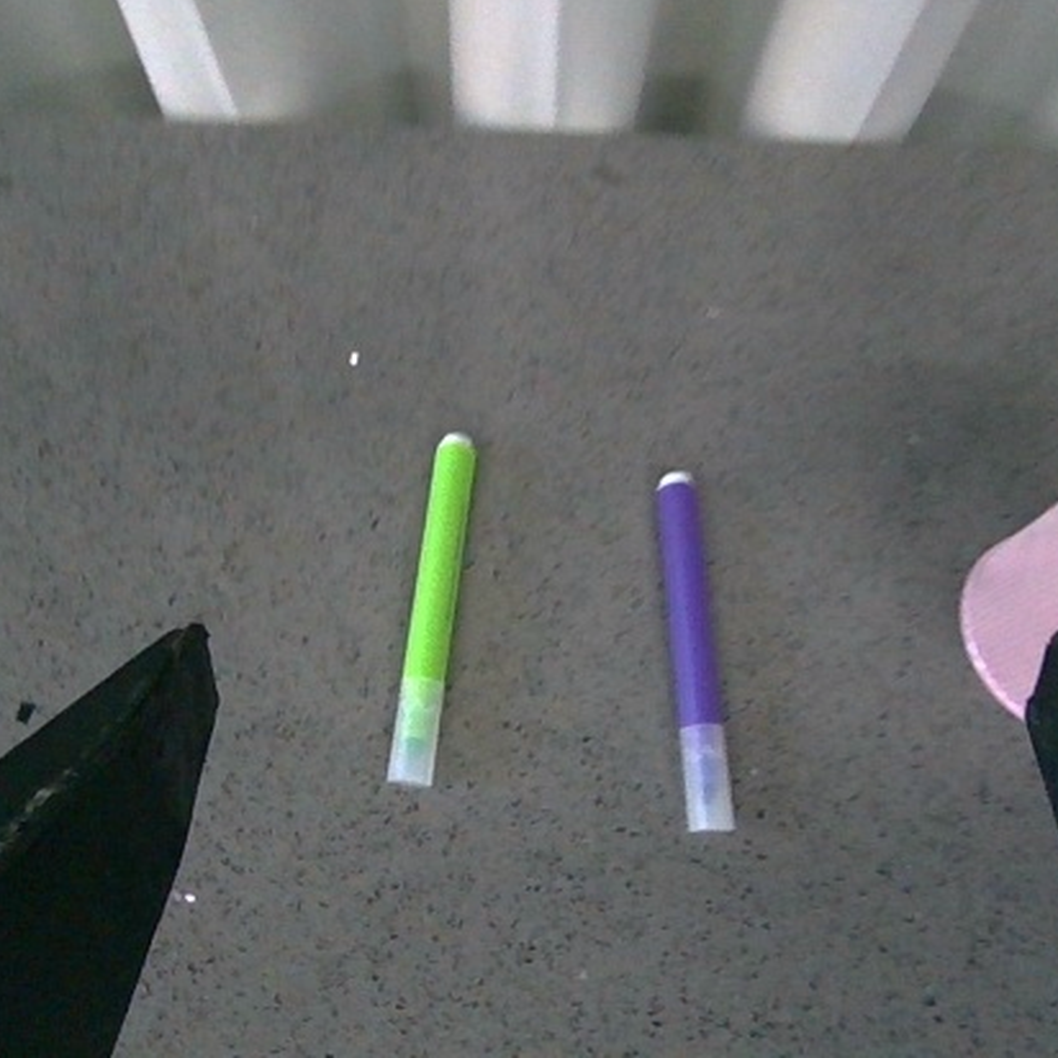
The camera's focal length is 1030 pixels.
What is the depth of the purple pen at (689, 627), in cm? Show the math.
True size ≈ 13.1 cm
Edges: (672, 473), (712, 830)
Apparent size = √((712 − 672)² + (830 − 473)²) = 359 px
Depth = focal length × true size ÷ apparent size = 1030 × 13.1 ÷ 359 = 37.6 cm
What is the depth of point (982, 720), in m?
0.373
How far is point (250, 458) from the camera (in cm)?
40.4
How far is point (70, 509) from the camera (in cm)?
39.1
